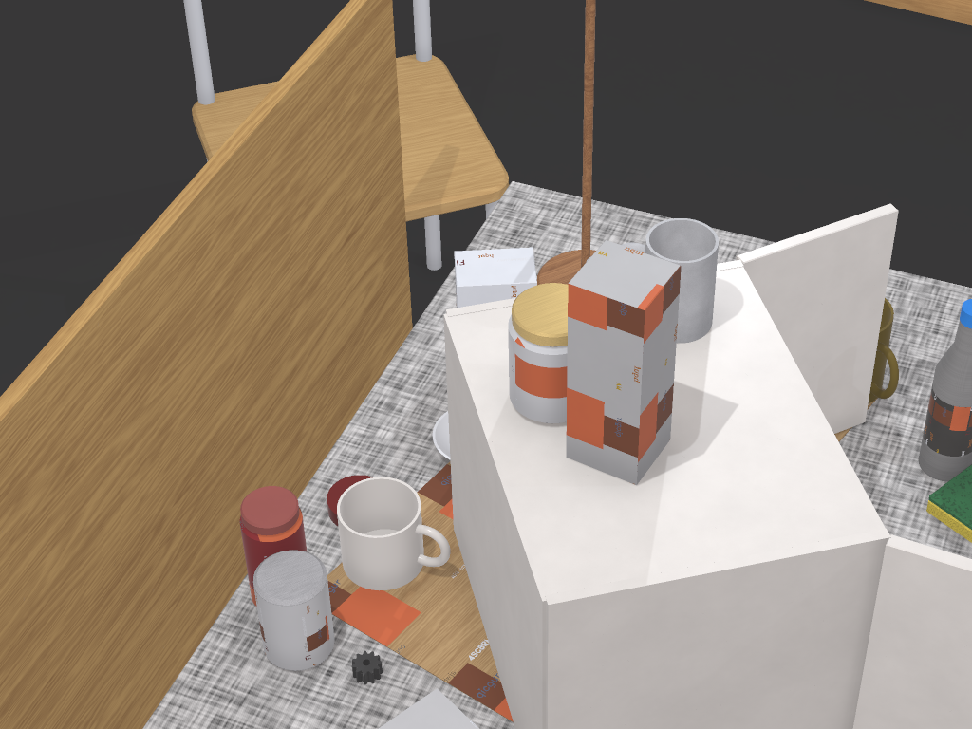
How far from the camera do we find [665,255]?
1.84 metres

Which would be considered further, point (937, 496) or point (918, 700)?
point (937, 496)

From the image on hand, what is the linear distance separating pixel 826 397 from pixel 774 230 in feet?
4.98

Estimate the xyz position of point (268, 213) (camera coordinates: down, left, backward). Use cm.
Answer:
(-18.2, 26.2, -226.5)

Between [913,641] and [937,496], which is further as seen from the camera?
[937,496]

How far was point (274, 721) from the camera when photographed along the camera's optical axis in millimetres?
1891

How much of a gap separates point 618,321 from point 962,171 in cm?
233.8

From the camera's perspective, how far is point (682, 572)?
1.61m

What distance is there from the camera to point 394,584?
2013 millimetres

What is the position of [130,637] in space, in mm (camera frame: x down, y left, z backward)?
(318, 415, -2201)

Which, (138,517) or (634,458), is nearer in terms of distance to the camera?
(634,458)

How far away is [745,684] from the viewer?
5.673 feet

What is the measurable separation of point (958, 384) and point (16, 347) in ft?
6.32

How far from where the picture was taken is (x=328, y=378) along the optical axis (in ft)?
8.45

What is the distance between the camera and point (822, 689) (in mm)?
1763

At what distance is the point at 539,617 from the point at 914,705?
386 mm

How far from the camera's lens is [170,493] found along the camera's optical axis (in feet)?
7.24
